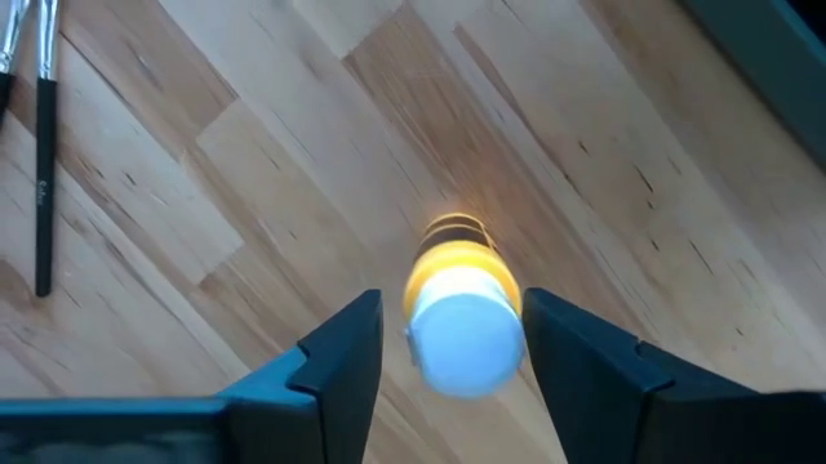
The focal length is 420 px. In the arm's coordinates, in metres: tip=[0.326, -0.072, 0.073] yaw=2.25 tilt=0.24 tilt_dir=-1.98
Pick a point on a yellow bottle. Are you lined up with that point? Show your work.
Yellow bottle: at (462, 309)
Where the gripper would land: (462, 302)
Offset right in the image: about 0.001 m
Offset up in the image: about 0.004 m
Image right, in the arm's axes = (cos(yaw), sin(yaw)) = (cos(2.25), sin(2.25)) = (-0.628, 0.778)
Image up, in the arm's axes = (-sin(yaw), cos(yaw)) = (-0.778, -0.628)
Move = offset right * image right + offset up * image up = 0.001 * (-0.628, 0.778) + 0.004 * (-0.778, -0.628) = (-0.004, -0.002) m
Goal = tip + move = (0.326, -0.072) + (-0.004, -0.002) = (0.322, -0.074) m
Length of the move = sqrt((-0.004)^2 + (-0.002)^2) = 0.004 m
Lined up (within 0.02 m)? 0.004 < 0.02, so yes
